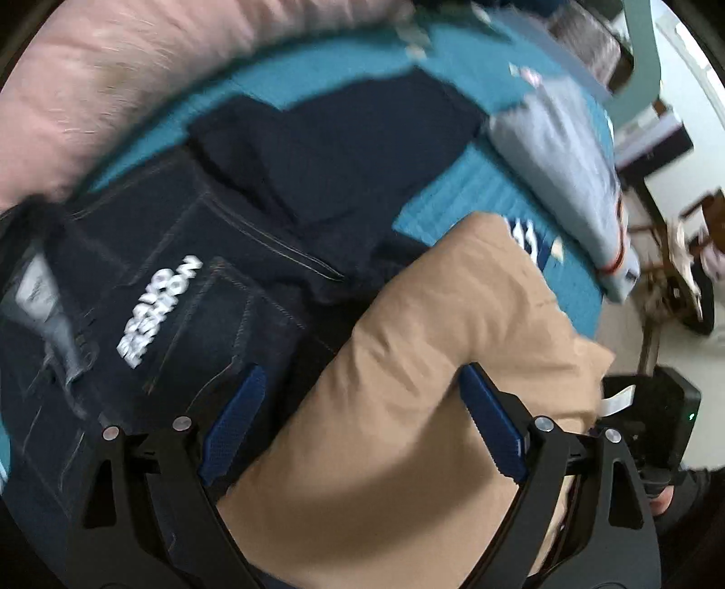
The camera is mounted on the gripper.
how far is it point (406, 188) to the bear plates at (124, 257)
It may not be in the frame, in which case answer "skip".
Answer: skip
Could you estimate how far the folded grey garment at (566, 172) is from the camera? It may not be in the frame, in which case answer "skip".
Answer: 22.7cm.
